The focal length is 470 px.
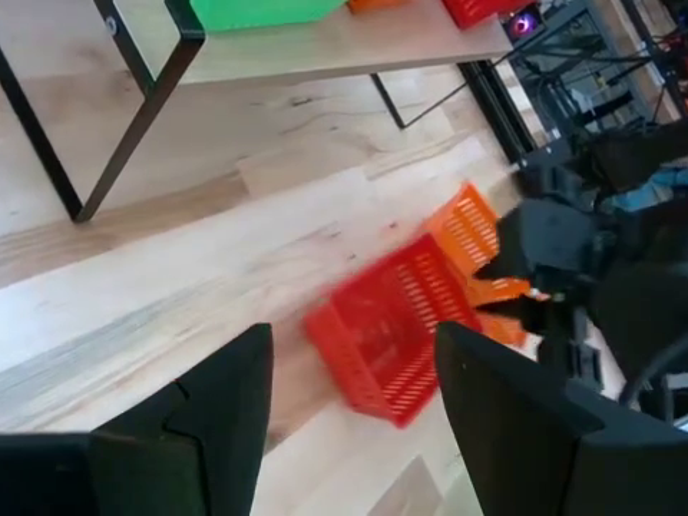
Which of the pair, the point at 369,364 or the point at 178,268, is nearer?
the point at 178,268

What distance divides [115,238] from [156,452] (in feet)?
0.958

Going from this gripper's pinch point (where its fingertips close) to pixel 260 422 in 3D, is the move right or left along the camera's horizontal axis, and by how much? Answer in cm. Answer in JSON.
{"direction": "left", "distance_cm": 1.8}

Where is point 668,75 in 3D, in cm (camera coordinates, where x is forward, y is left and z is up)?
(169.4, -112.6, 63.6)

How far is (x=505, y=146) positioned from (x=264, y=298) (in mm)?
514

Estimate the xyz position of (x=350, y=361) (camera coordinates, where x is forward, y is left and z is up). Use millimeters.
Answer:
(374, -4, -84)

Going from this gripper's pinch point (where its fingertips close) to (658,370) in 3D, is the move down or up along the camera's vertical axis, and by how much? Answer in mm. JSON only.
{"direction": "down", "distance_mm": 40}

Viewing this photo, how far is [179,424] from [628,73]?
6.728ft

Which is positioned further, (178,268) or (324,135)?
(324,135)

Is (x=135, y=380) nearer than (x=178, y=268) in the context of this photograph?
Yes

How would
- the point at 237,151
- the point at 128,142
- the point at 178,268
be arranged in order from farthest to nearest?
1. the point at 237,151
2. the point at 178,268
3. the point at 128,142

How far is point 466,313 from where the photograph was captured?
47.1 cm

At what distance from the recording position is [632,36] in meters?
1.678

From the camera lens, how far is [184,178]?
0.352 meters

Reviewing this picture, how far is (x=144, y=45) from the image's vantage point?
0.624 feet

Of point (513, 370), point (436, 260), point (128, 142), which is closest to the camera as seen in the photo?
point (513, 370)

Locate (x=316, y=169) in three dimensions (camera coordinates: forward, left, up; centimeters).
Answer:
(44.9, 2.8, 8.5)

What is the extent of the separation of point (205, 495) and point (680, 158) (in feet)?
2.248

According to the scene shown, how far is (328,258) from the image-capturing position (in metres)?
0.423

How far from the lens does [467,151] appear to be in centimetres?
65.4

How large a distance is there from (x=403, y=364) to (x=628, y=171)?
16.79 inches

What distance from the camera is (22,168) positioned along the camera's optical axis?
0.278 m

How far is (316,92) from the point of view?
1.596ft

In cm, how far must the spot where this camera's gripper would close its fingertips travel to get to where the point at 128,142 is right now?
17.4

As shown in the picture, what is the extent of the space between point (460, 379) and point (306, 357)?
0.956 ft

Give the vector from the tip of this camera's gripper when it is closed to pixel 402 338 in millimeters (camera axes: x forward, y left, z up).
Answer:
(333, -52, -56)

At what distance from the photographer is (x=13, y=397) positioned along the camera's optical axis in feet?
0.782
